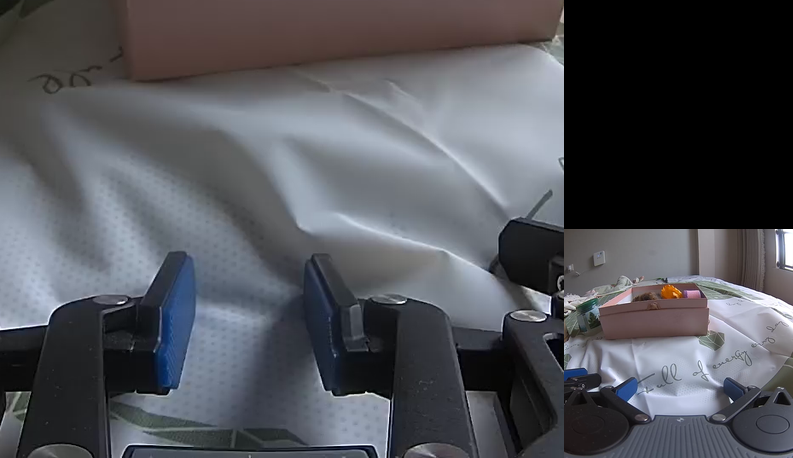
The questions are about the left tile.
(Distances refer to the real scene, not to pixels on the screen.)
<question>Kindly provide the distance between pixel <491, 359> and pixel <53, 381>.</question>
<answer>About 2.5 inches apart.</answer>
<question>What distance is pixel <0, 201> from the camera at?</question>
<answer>Close to 6.9 inches.</answer>
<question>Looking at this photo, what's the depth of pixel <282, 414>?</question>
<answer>I'd estimate 5.3 inches.</answer>
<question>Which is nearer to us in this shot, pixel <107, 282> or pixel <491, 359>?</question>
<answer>Closer: pixel <491, 359></answer>
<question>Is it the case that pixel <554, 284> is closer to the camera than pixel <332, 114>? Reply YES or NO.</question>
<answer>YES</answer>
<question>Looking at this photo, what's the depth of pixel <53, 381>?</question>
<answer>3.0 inches or so.</answer>
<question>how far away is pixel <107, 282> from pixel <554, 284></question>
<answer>I get 4.5 inches.</answer>
